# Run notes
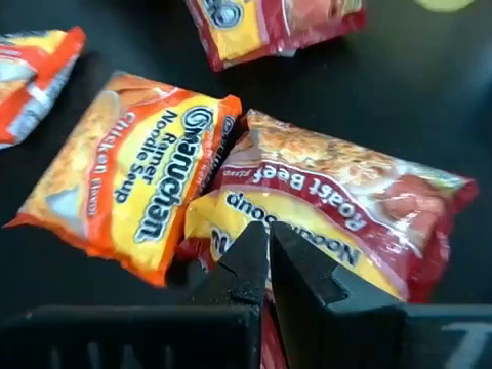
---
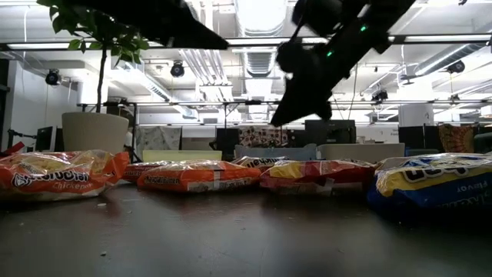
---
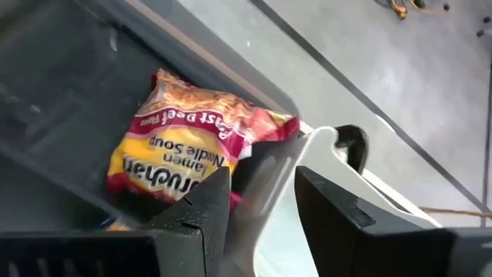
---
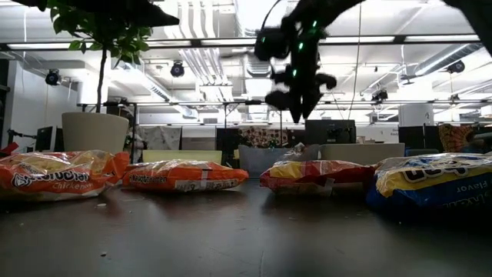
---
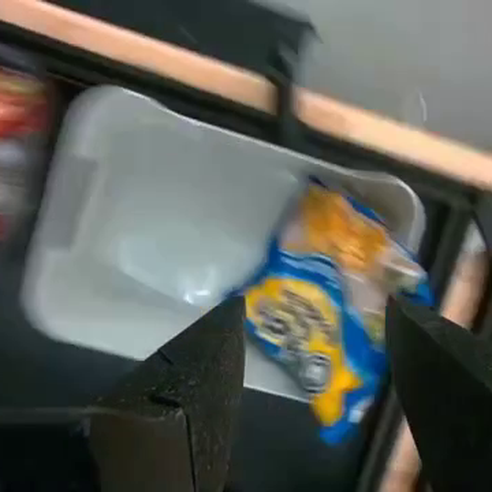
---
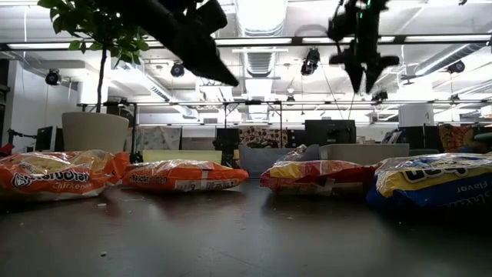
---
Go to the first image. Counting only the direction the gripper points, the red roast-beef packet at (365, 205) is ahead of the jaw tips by 4.9 cm.
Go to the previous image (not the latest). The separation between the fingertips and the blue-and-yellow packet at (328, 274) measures 16.5 cm.
